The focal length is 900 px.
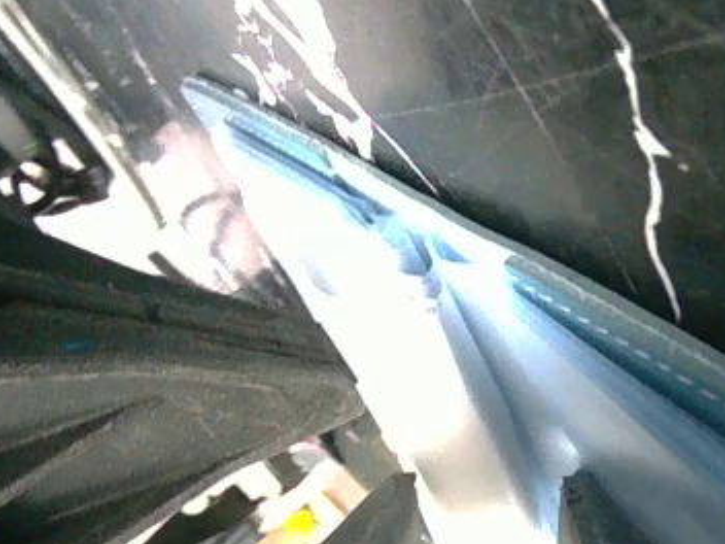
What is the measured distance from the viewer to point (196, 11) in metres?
0.153

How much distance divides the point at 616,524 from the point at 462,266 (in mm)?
38

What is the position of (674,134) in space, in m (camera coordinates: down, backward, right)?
(-0.011, -0.068, 0.024)

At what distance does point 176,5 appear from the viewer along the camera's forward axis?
160 mm

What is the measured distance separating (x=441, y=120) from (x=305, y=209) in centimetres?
5.0

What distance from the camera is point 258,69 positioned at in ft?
0.482

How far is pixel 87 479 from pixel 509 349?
0.090 metres

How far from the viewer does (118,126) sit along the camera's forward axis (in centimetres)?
32.3

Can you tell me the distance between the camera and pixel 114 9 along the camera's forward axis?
0.201 m

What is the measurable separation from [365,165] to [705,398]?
6.2 cm

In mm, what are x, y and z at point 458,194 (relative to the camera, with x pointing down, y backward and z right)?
(-9, -113, 12)

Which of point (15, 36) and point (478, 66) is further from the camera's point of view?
point (15, 36)

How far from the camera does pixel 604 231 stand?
3.43 inches

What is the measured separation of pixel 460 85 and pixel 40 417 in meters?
0.097

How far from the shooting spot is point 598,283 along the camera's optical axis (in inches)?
3.70

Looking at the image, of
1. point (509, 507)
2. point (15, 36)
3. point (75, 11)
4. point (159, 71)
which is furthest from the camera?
point (15, 36)

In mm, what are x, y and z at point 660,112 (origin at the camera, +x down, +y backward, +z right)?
(-12, -68, 23)

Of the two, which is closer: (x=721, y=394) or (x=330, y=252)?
(x=721, y=394)

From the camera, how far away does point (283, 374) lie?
15.6cm

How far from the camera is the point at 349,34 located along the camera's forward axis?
0.353ft

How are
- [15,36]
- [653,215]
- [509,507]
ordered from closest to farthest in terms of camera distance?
[653,215], [509,507], [15,36]

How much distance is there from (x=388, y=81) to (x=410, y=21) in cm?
1.5

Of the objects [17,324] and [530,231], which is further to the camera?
[17,324]
